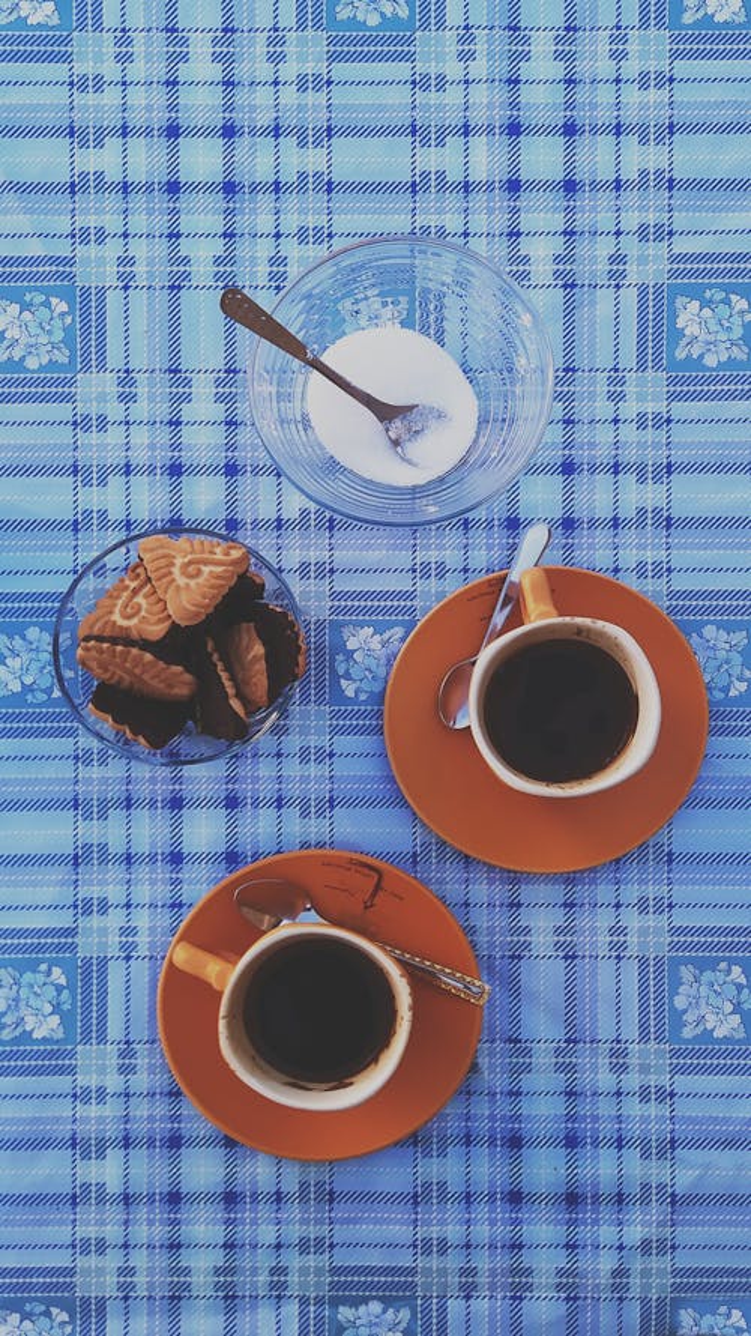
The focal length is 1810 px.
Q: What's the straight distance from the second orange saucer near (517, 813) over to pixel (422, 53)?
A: about 34.9 cm
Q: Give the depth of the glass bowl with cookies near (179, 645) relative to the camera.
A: about 75.9 cm
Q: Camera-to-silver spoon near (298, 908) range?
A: about 81.7 cm
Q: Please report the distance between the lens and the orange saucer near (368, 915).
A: about 82.2 cm
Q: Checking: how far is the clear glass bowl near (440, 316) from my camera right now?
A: about 82.4 cm
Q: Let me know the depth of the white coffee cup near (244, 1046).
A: about 77.8 cm
